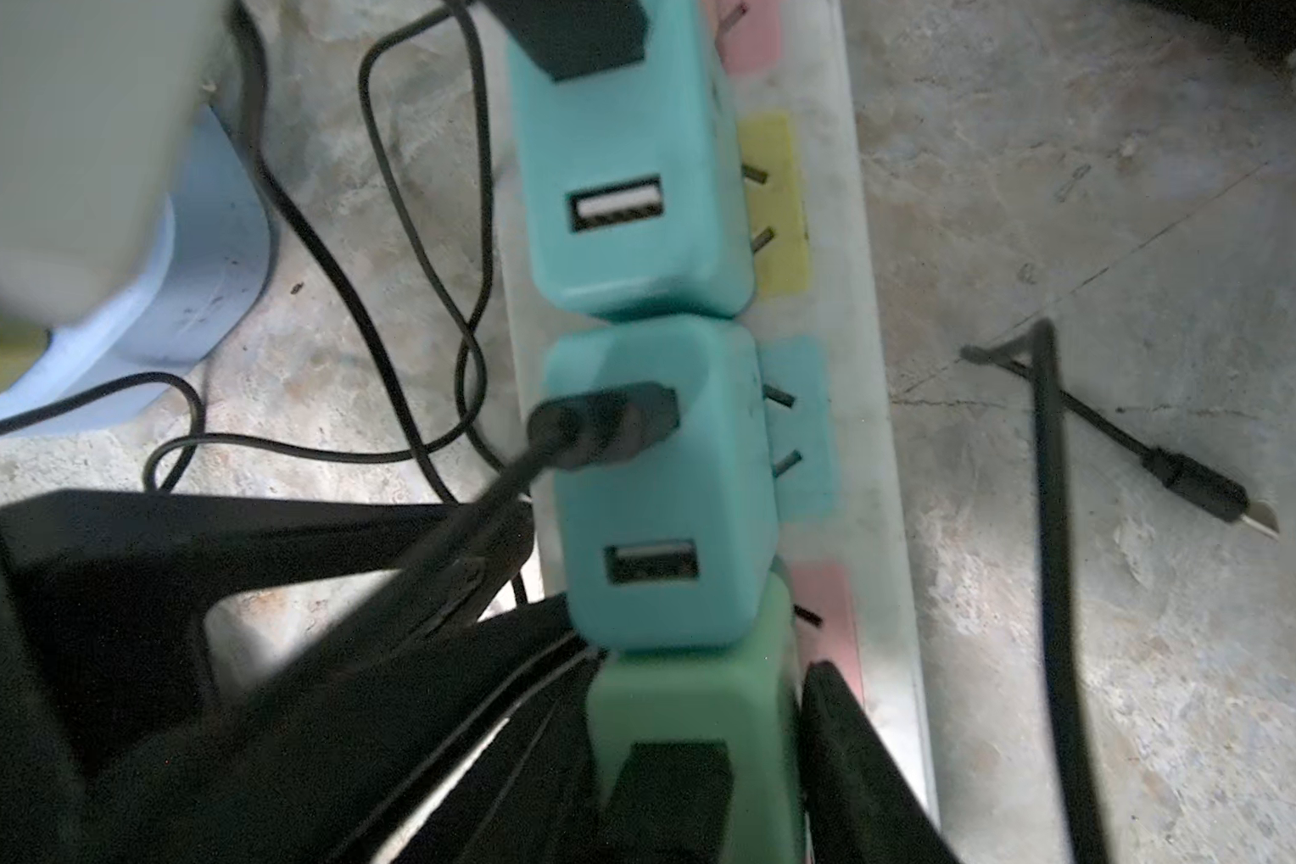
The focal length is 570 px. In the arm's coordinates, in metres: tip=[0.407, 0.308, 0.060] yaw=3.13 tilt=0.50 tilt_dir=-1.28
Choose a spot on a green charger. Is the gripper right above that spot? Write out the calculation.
Green charger: at (695, 710)
Spot straight below the gripper: (699, 695)
Offset right in the picture ≈ 0.003 m
Offset up in the picture ≈ 0.010 m (as if seen from straight overhead; perspective puts the point's pixel below the landing spot)
Picture right, in the arm's axes = (cos(yaw), sin(yaw)) = (cos(3.13), sin(3.13)) = (-1.000, 0.012)
Picture up, in the arm's axes = (-sin(yaw), cos(yaw)) = (-0.012, -1.000)
Move = offset right × picture right + offset up × picture up = 0.003 × (-1.000, 0.012) + 0.010 × (-0.012, -1.000) = (-0.003, -0.010) m
Goal = tip + move = (0.407, 0.308) + (-0.003, -0.010) = (0.404, 0.298) m
Distance to move = √((-0.003)² + (-0.010)²) = 0.010 m
Lined up (within 0.02 m)? 0.010 < 0.02, so yes
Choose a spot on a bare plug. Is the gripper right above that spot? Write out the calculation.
Bare plug: at (1188, 485)
Spot straight below the gripper: (699, 695)
Offset right in the picture ≈ 0.103 m
Offset up in the picture ≈ 0.027 m
Picture right, in the arm's axes = (cos(yaw), sin(yaw)) = (cos(3.13), sin(3.13)) = (-1.000, 0.012)
Picture up, in the arm's axes = (-sin(yaw), cos(yaw)) = (-0.012, -1.000)
Move = offset right × picture right + offset up × picture up = 0.103 × (-1.000, 0.012) + 0.027 × (-0.012, -1.000) = (-0.103, -0.026) m
Goal = tip + move = (0.407, 0.308) + (-0.103, -0.026) = (0.304, 0.282) m
Distance to move = √((-0.103)² + (-0.026)²) = 0.106 m
Lined up (within 0.02 m)? 0.106 ≥ 0.02, so no
